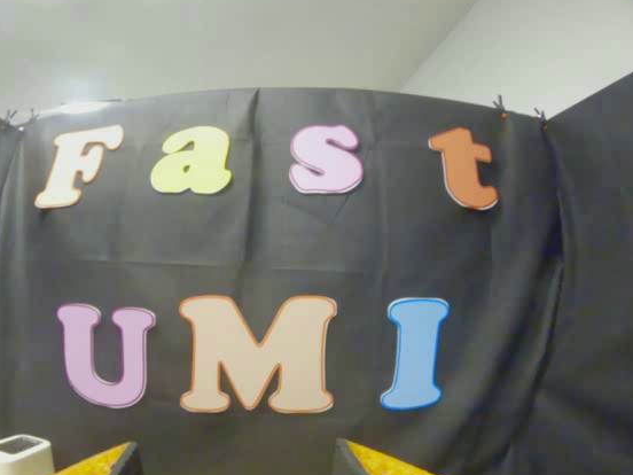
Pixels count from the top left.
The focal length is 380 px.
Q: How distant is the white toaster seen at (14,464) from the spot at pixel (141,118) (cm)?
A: 126.8 centimetres or so.
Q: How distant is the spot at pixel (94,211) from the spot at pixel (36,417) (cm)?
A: 73.2 centimetres or so.
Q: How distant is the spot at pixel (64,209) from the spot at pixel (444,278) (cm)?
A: 117.7 centimetres or so.
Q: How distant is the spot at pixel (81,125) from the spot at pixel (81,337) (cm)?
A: 90.0 centimetres or so.
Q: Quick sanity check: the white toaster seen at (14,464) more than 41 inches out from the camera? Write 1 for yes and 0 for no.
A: 0
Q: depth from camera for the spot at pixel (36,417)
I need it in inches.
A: Close to 27.0 inches.
